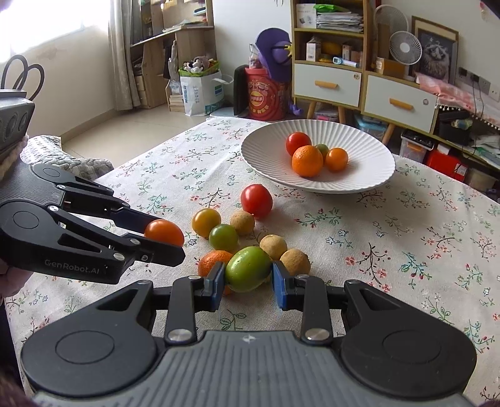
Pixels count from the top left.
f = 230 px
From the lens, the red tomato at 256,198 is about 0.234 m away.
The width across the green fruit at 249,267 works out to 0.031 m.
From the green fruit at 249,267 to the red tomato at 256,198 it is 0.109 m.
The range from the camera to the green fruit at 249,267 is 0.135 m.
